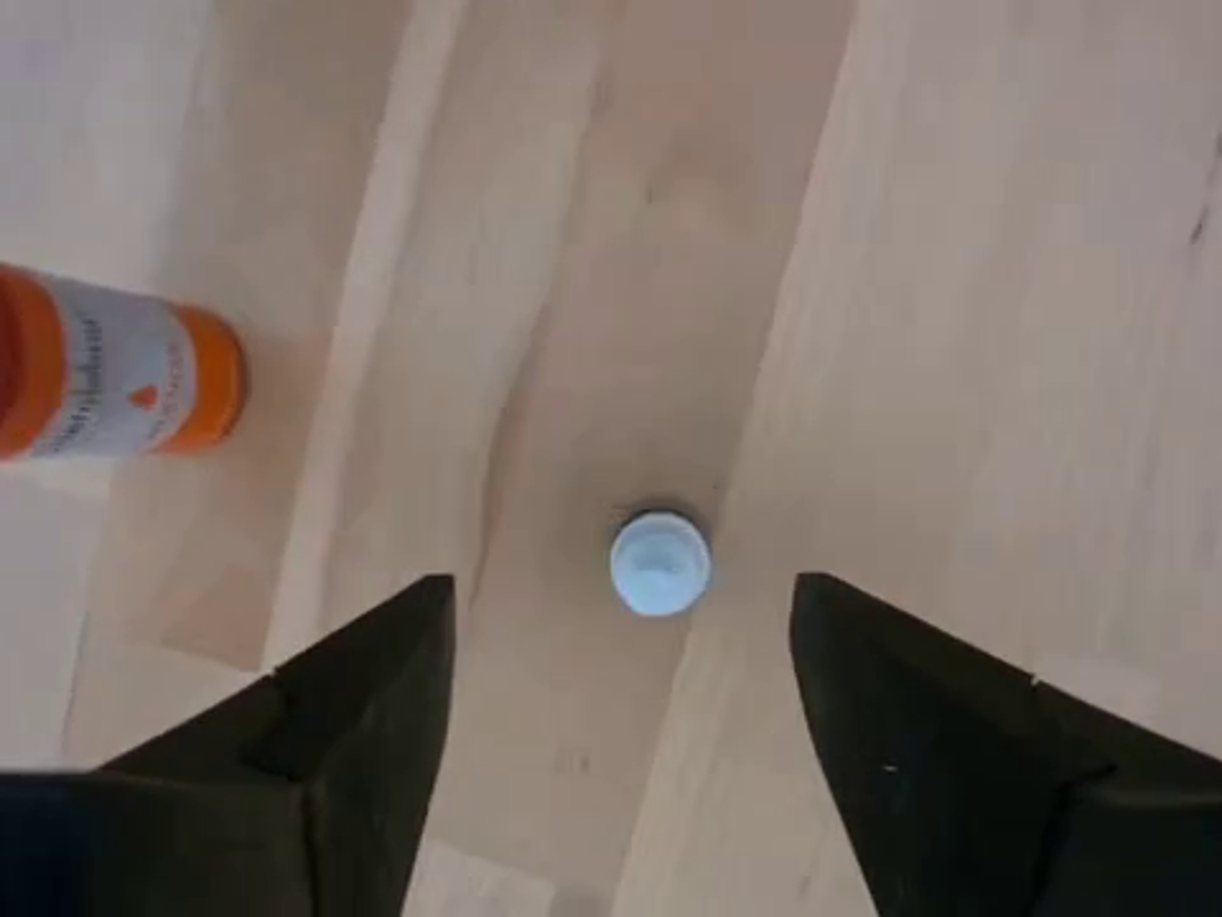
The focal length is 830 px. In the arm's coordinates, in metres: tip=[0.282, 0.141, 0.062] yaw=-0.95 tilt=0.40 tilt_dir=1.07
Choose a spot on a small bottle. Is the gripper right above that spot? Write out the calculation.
Small bottle: pixel (663, 561)
Where the gripper would land: (657, 567)
Error right in the image ≈ 0.001 m
Error up in the image ≈ 0.002 m
Image right, in the arm's axes = (cos(yaw), sin(yaw)) = (cos(-0.95), sin(-0.95)) = (0.582, -0.813)
Image up, in the arm's axes = (-sin(yaw), cos(yaw)) = (0.813, 0.582)
Move = error right × image right + error up × image up = 0.001 × (0.582, -0.813) + 0.002 × (0.813, 0.582) = (0.002, 0.000) m
Goal = tip + move = (0.282, 0.141) + (0.002, 0.000) = (0.284, 0.141) m
Length of the move = √(0.002² + 0.000²) = 0.002 m
Lined up (within 0.02 m)? 0.002 < 0.02, so yes
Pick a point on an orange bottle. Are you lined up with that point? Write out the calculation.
Orange bottle: pixel (16, 370)
Where the gripper would land: (657, 567)
Error right in the image ≈ -0.102 m
Error up in the image ≈ 0.036 m
Image right, in the arm's axes = (cos(yaw), sin(yaw)) = (cos(-0.95), sin(-0.95)) = (0.582, -0.813)
Image up, in the arm's axes = (-sin(yaw), cos(yaw)) = (0.813, 0.582)
Move = error right × image right + error up × image up = -0.102 × (0.582, -0.813) + 0.036 × (0.813, 0.582) = (-0.030, 0.104) m
Goal = tip + move = (0.282, 0.141) + (-0.030, 0.104) = (0.252, 0.245) m
Length of the move = √((-0.030)² + 0.104²) = 0.108 m
Lined up (within 0.02 m)? 0.108 ≥ 0.02, so no
